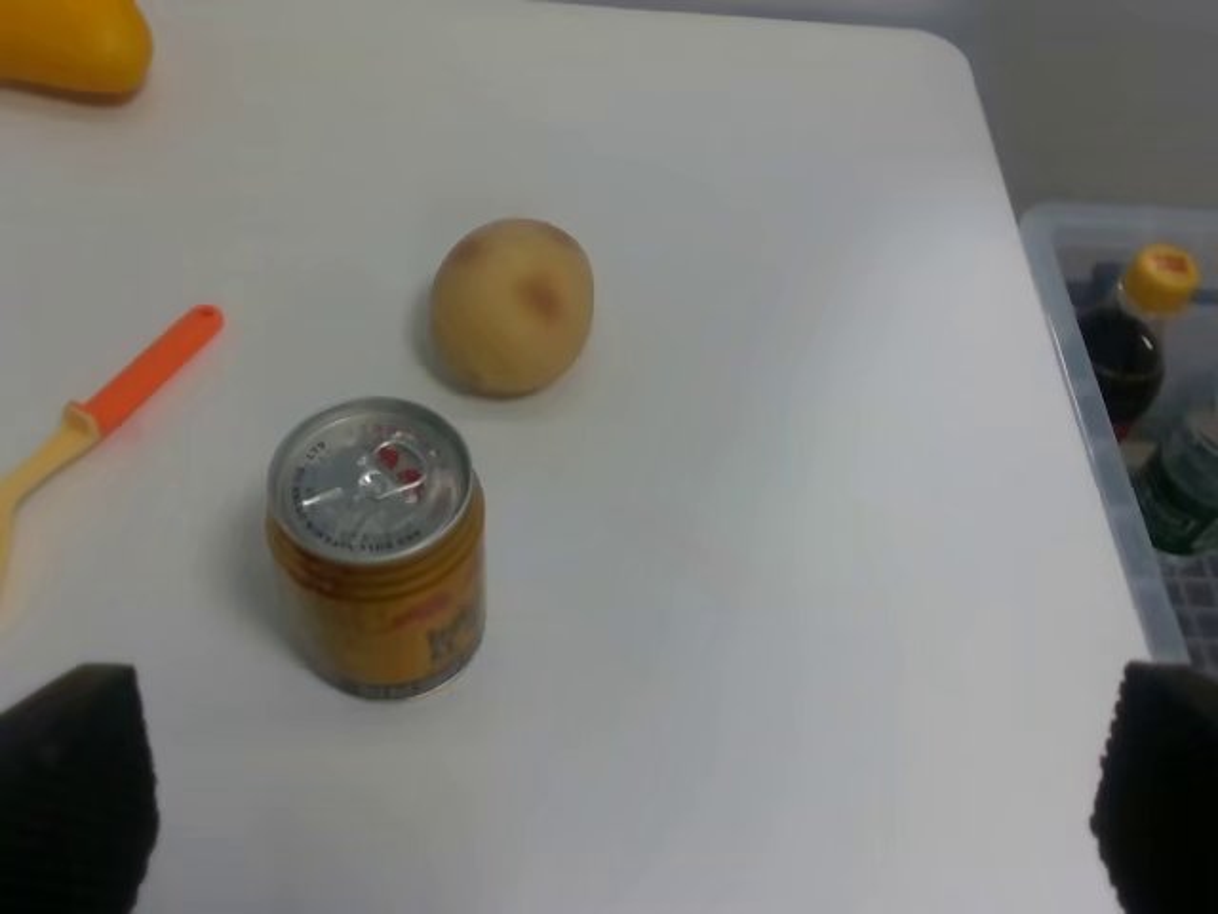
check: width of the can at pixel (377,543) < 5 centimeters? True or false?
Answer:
false
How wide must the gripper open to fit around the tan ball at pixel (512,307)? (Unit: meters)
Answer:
Around 0.065 meters, I'd say.
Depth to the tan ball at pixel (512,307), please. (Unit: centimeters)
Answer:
Approximately 44.6 centimeters.
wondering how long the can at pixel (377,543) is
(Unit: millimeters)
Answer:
100 millimeters.
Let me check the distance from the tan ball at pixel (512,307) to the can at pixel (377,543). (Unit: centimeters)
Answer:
I'd say 14.4 centimeters.
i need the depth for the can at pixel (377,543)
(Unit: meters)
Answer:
About 0.331 meters from the camera.
